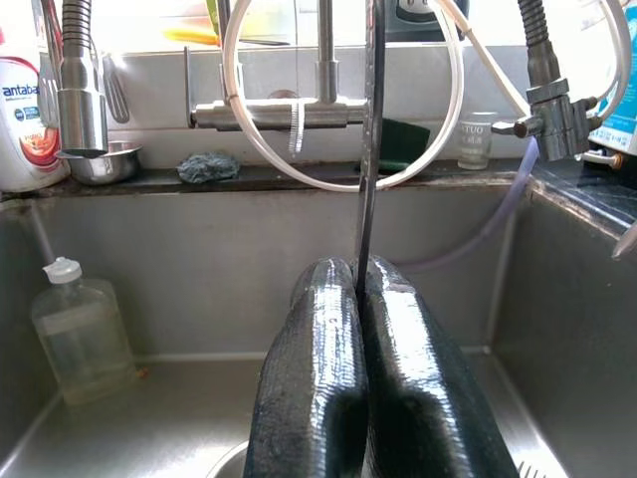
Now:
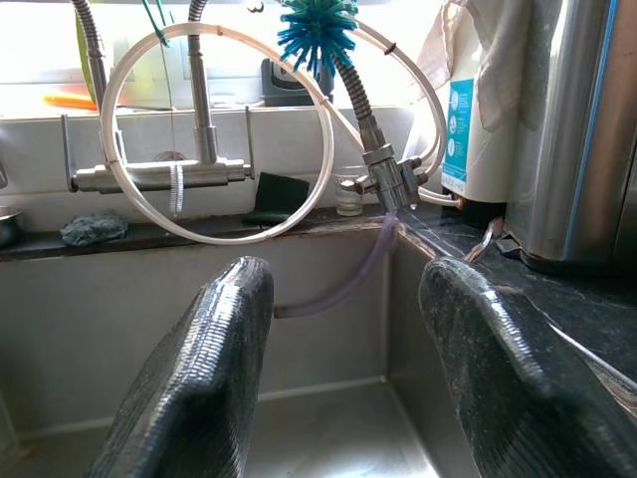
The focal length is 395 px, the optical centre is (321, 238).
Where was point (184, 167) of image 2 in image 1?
[306, 105]
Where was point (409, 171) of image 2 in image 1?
[582, 113]
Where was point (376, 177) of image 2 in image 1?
[543, 118]
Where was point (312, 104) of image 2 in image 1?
[442, 39]
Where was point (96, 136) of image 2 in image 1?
[214, 71]
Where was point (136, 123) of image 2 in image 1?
[250, 59]
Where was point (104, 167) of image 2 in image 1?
[222, 103]
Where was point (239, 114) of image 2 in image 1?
[359, 49]
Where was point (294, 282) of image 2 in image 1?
[405, 237]
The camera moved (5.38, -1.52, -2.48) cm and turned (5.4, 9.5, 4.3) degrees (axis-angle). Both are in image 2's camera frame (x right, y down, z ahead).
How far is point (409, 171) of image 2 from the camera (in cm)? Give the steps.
Match in image 1: (582, 113)
Lens distortion: small
Corrected for the turn = (582, 113) rotated by (-5.4, -9.5, -4.3) degrees = (484, 147)
Parallax in x = 484 - 409 = 75 px
Pixels from centre = 484 - 321 = 163 px
Depth = (focal length * move right - pixels from centre * move ahead) / parallax = (395 * 5.38 - 163 * (-2.48)) / 75 = (2125.1 - (-404.24)) / 75 = 2529.34 / 75 = 33.7 cm
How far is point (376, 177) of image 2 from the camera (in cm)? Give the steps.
Match in image 1: (543, 118)
Lens distortion: small
Corrected for the turn = (543, 118) rotated by (-5.4, -9.5, -4.3) degrees = (452, 152)
Parallax in x = 452 - 376 = 76 px
Pixels from centre = 452 - 321 = 131 px
Depth = (focal length * move right - pixels from centre * move ahead) / parallax = (395 * 5.38 - 131 * (-2.48)) / 76 = (2125.1 - (-324.88)) / 76 = 2449.98 / 76 = 32.2 cm
